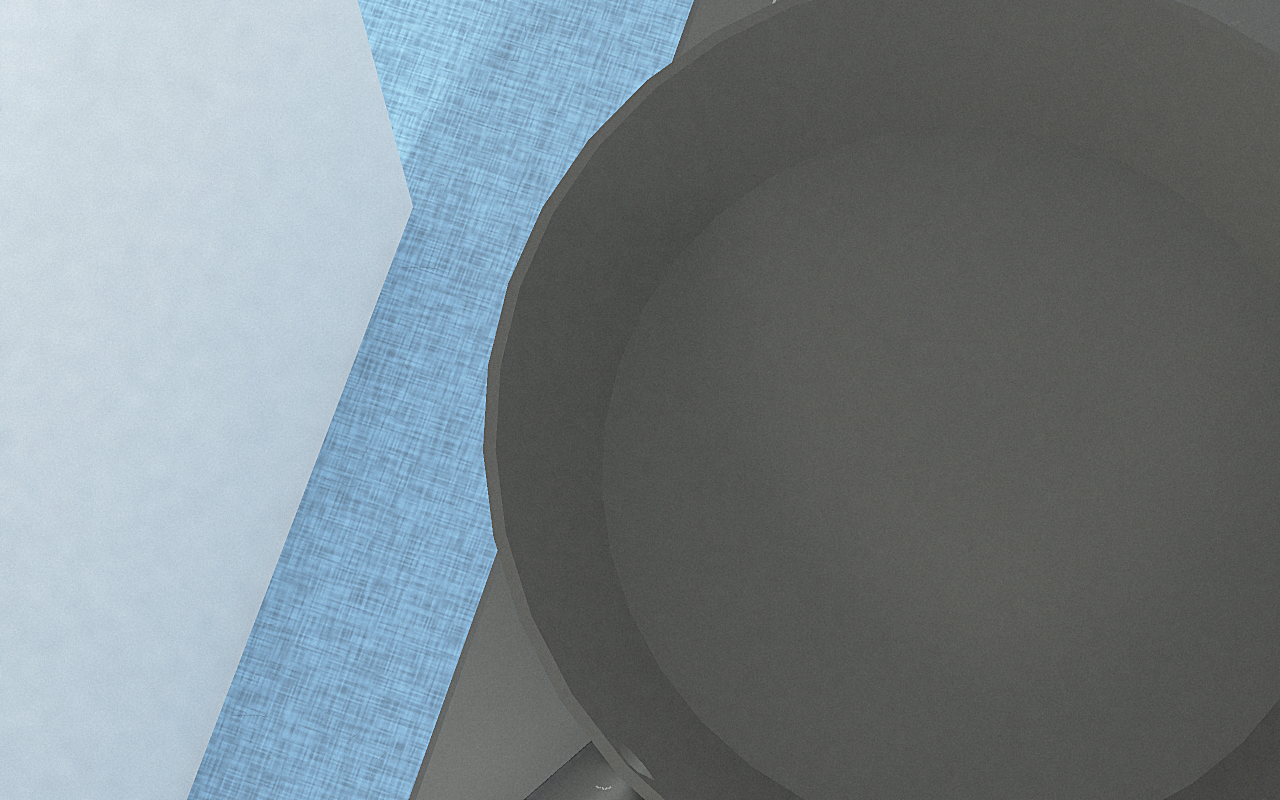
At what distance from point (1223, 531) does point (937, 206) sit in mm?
110

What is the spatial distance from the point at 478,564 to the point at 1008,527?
0.818m

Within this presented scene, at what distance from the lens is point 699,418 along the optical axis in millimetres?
623

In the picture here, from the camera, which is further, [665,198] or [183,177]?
[183,177]

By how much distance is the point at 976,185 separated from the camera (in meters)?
0.640

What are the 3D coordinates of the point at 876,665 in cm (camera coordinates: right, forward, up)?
(5.8, 60.6, -6.5)

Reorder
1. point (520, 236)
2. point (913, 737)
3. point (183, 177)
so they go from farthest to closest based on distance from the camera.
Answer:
1. point (520, 236)
2. point (183, 177)
3. point (913, 737)

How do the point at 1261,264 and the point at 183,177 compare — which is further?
the point at 183,177

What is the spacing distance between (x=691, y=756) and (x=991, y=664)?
8.0 centimetres

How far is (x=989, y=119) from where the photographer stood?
64.3 cm

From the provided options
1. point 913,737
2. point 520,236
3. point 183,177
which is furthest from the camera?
point 520,236

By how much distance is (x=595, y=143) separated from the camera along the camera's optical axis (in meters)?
0.600

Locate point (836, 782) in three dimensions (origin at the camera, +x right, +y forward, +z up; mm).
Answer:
(48, 598, -93)

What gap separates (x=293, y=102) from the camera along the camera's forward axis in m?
1.144

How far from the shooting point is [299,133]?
117.1 cm

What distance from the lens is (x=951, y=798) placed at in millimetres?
596

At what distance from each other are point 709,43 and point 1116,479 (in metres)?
0.149

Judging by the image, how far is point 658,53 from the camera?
1497mm

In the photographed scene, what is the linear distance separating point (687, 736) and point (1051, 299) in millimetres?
148

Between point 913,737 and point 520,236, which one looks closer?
point 913,737

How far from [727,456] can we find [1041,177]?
0.111 m

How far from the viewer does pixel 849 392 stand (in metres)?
0.625

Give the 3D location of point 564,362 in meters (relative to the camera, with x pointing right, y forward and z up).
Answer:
(-0.019, 0.607, 0.009)
